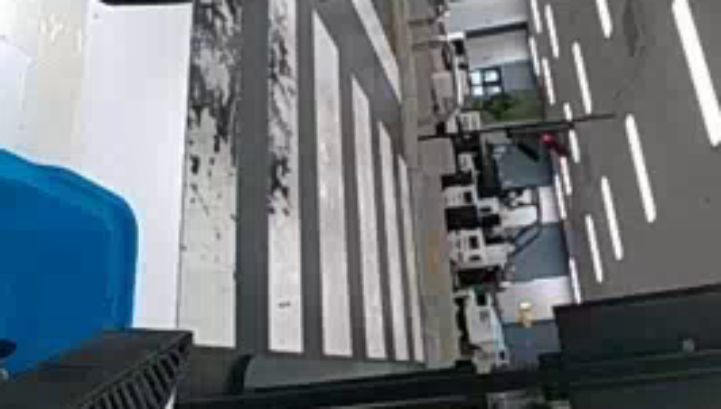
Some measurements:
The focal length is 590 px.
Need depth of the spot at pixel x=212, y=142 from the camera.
234cm

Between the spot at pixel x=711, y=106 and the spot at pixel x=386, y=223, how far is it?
286cm

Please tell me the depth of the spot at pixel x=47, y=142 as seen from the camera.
44cm

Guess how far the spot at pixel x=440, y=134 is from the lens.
757cm

